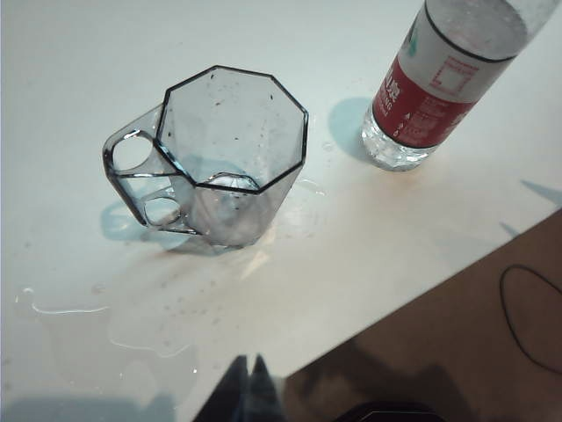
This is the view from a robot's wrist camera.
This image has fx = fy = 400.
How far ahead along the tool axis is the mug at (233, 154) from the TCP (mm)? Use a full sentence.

The fingertips would draw level with the mug at (233, 154) after a forward move of 216 millimeters.

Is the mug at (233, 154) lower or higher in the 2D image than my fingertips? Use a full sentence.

The mug at (233, 154) is higher in the 2D image.

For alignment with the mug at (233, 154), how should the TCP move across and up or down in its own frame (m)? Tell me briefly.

Go 0.034 meters to the left and 0.027 meters down.

